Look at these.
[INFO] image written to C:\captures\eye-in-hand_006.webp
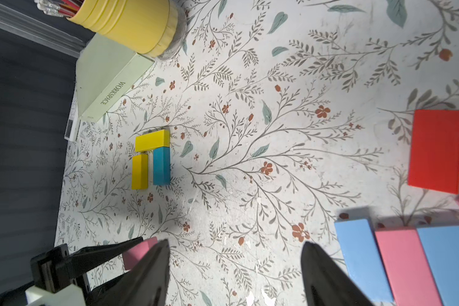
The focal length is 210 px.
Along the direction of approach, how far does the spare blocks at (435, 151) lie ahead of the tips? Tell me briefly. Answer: Looks like 8.1 centimeters.
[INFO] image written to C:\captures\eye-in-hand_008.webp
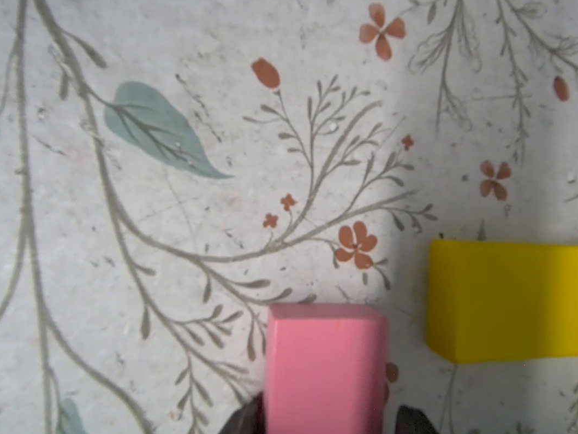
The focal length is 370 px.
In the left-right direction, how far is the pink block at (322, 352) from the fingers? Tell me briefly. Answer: For the pink block at (322, 352): 0.3 centimeters to the left.
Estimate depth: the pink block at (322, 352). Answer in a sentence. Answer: I'd estimate 8.3 centimeters.
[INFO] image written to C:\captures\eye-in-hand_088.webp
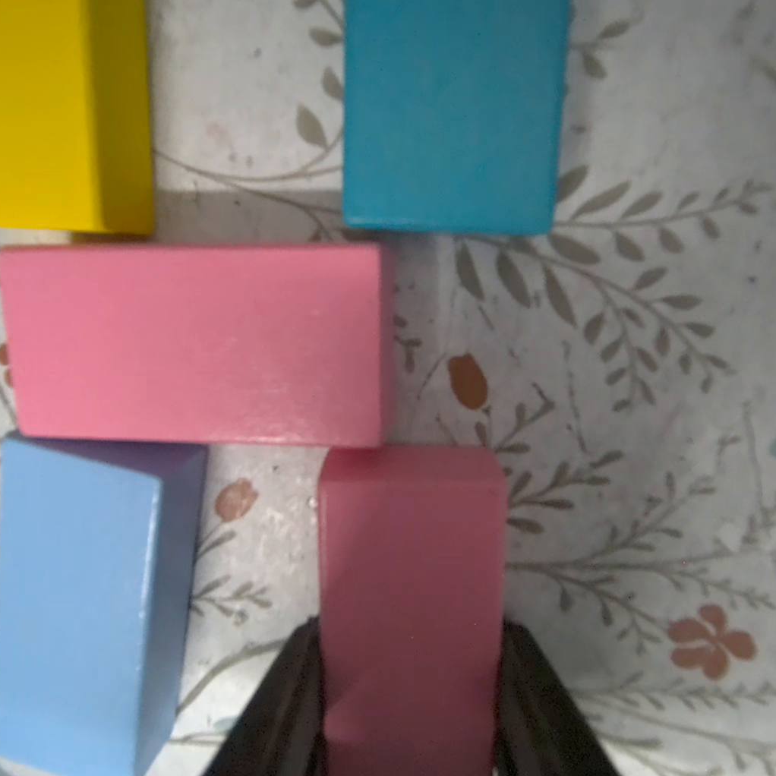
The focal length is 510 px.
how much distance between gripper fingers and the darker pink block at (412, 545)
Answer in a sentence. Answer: The fingertips are 2.8 centimeters from the darker pink block at (412, 545).
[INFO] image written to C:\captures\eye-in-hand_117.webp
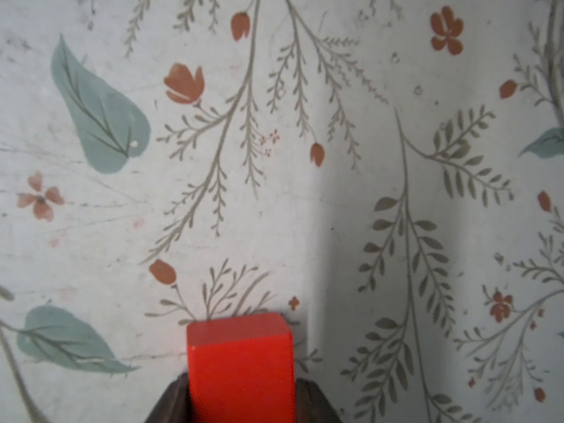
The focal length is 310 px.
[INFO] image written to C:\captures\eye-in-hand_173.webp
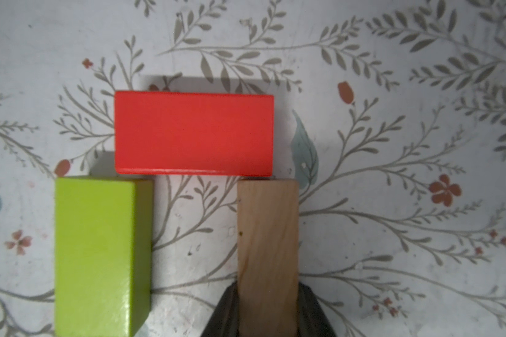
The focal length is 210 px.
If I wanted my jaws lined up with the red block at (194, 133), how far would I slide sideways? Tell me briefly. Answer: 3.0 centimeters to the left, more or less.
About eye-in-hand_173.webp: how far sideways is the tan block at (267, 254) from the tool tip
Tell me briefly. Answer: Maybe 0.2 centimeters to the left.
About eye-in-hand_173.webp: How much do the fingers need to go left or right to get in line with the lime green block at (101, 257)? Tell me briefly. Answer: 6.6 centimeters to the left, more or less.
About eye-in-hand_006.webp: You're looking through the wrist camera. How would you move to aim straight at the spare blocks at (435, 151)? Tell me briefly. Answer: 15.5 centimeters to the right and 0.4 centimeters up, roughly.
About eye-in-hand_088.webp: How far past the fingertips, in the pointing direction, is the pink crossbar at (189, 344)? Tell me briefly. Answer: Roughly 0.8 centimeters ahead of the tips.
